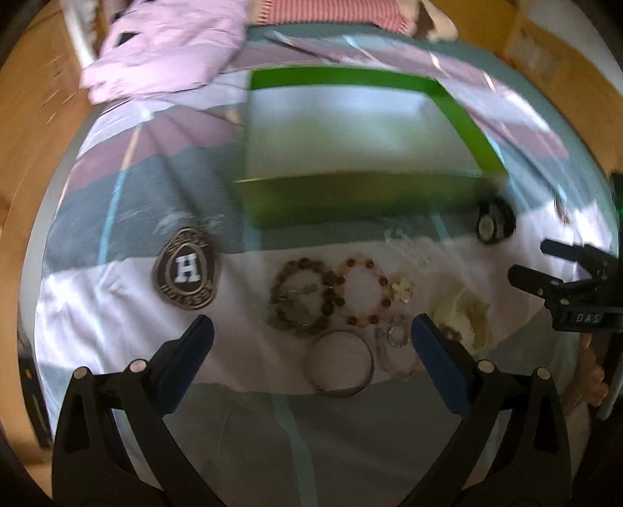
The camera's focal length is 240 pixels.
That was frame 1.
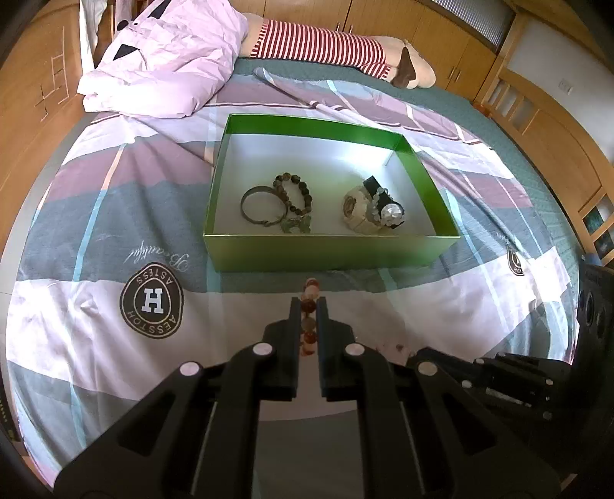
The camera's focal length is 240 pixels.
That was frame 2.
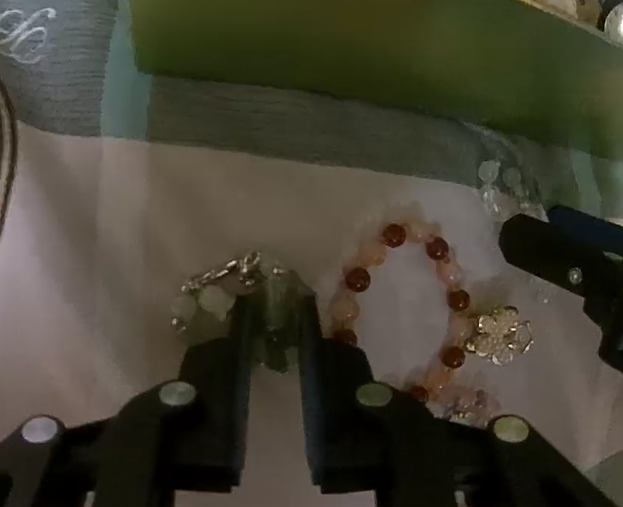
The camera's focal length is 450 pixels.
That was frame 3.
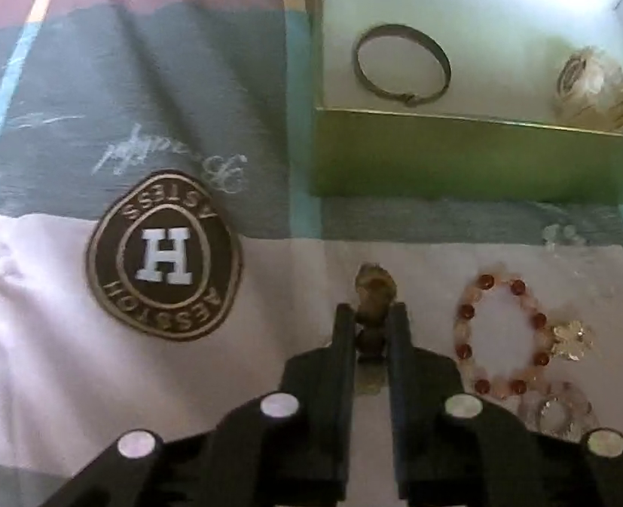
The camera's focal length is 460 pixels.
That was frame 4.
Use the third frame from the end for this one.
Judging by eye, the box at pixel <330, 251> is 225 millimetres from the camera.
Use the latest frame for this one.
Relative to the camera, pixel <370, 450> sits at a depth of 191 millimetres.
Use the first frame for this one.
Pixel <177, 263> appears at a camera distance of 211 millimetres.
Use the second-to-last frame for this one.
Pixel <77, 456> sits 64 millimetres from the camera.
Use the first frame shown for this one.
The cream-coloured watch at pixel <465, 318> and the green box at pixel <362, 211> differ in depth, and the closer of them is the cream-coloured watch.
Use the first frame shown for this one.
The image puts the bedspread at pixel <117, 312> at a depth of 184 millimetres.
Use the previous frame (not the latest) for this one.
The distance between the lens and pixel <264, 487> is 127 millimetres.
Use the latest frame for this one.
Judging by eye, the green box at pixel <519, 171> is 202 millimetres from the camera.
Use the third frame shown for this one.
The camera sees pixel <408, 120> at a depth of 152 millimetres.
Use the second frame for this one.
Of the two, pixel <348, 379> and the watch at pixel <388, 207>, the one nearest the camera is pixel <348, 379>.
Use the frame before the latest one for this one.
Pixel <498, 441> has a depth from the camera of 68 millimetres.
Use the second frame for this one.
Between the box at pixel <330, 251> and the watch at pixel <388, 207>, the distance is 109 millimetres.
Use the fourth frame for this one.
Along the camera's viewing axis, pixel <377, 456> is 190 millimetres out.
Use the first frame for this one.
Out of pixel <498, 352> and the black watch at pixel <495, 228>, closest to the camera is pixel <498, 352>.
